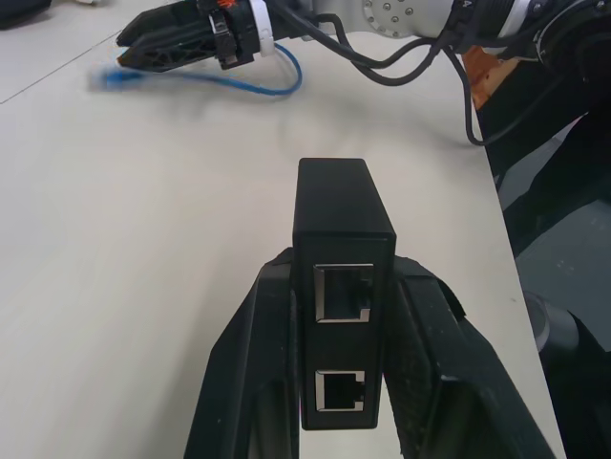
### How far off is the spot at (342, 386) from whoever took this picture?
Approximately 3 inches.

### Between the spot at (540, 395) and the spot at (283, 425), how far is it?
Looks like 8 inches.

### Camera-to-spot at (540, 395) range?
Roughly 8 inches.

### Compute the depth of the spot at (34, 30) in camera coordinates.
13 inches, roughly.

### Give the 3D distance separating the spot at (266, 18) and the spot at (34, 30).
Straight line: 9 inches.

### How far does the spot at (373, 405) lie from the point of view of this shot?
3 inches from the camera.

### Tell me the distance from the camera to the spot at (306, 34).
Its depth is about 11 inches.

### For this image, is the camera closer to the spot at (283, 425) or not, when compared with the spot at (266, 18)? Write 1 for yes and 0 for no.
1

